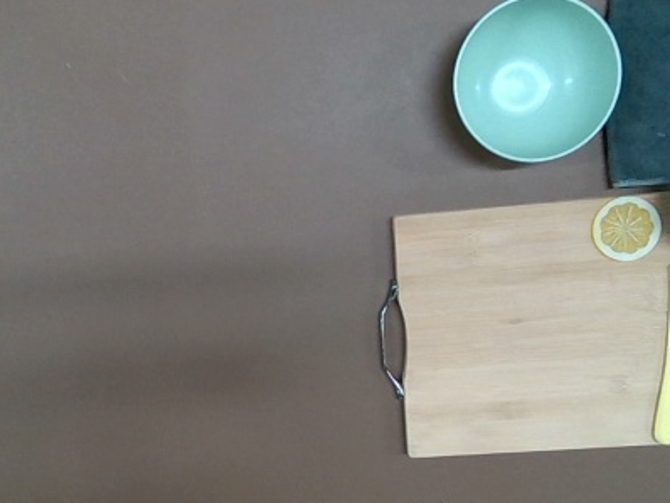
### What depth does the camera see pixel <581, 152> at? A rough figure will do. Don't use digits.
sixty-two centimetres

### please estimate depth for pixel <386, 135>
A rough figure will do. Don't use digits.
sixty-one centimetres

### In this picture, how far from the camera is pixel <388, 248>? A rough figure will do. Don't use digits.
sixty-two centimetres

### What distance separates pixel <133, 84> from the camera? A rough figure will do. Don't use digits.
sixty centimetres

